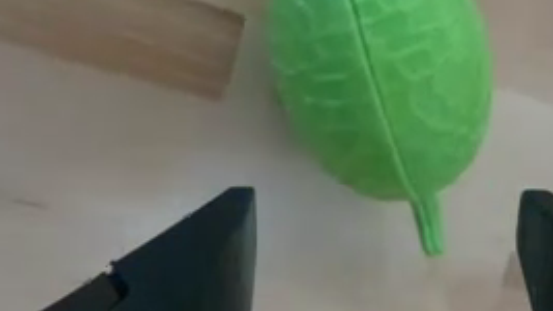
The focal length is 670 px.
what depth is point column 15, row 260 at
Measure in cm. A rough figure will do.
17

Which of point column 280, row 266 or point column 19, row 54 is the shorter distance from the camera?
point column 19, row 54

Now find how far point column 19, row 54 is from point column 15, row 260. Measure in cm. A rough figure will do.
5

Does point column 303, row 110 fall at a range of less than 33 cm from the camera? (Y/N)
Y

